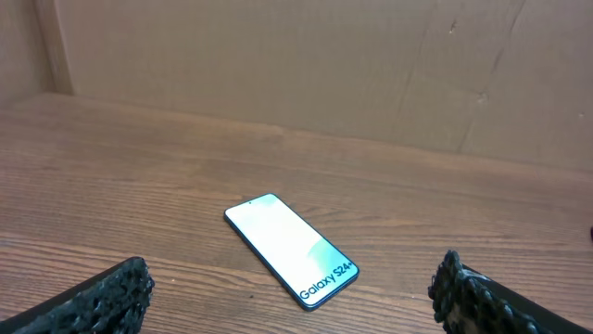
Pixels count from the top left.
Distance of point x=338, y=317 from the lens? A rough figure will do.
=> 27 centimetres.
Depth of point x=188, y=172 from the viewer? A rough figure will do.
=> 44 centimetres.
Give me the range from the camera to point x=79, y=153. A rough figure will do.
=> 45 centimetres.
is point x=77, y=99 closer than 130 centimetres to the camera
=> Yes.
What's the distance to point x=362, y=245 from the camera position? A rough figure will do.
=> 35 centimetres.
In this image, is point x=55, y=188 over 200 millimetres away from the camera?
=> Yes.
